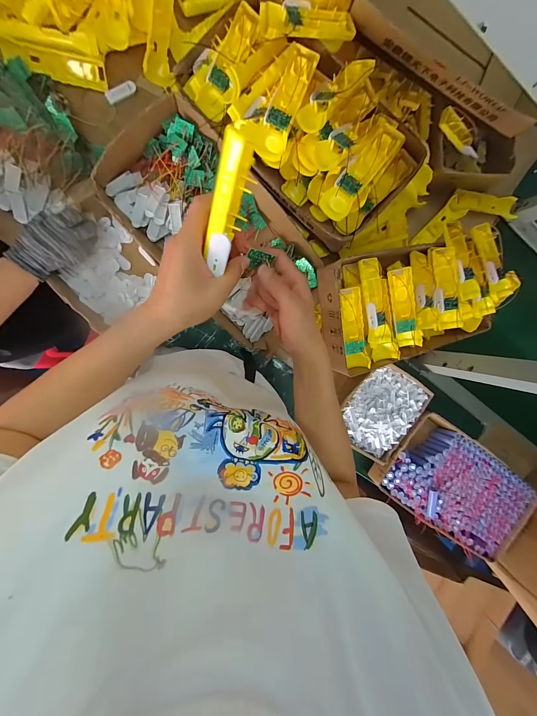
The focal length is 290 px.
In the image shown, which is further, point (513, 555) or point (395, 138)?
point (513, 555)

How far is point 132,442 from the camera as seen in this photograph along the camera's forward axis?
8.33 inches

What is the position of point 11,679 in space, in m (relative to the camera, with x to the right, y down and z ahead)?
(-0.105, 0.131, 0.119)

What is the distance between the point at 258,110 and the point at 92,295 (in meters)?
0.442

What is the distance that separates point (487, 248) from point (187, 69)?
0.647 m

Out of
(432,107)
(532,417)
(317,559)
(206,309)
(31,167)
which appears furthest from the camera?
(532,417)

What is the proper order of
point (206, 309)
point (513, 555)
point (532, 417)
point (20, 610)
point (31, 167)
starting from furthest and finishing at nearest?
point (532, 417), point (513, 555), point (31, 167), point (206, 309), point (20, 610)

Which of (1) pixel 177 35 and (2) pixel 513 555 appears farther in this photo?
(2) pixel 513 555

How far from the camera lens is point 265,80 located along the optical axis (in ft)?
1.557

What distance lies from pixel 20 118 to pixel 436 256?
0.765 metres

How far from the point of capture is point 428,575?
984 millimetres

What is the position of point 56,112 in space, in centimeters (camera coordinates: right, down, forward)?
(-36.1, -41.6, 49.7)

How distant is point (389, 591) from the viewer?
8.18 inches

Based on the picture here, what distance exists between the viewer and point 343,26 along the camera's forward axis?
48.8 cm

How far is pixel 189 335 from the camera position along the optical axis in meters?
0.634

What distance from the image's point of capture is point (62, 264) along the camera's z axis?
512 millimetres

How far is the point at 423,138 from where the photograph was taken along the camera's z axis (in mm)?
627

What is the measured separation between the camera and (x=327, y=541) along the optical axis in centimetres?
22.0

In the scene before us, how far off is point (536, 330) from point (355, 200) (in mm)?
839

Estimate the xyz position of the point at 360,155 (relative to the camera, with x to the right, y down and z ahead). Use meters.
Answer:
(0.150, -0.331, 0.478)

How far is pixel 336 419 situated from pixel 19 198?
2.178 feet

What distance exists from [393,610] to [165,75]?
2.716 ft

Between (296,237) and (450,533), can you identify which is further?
(450,533)
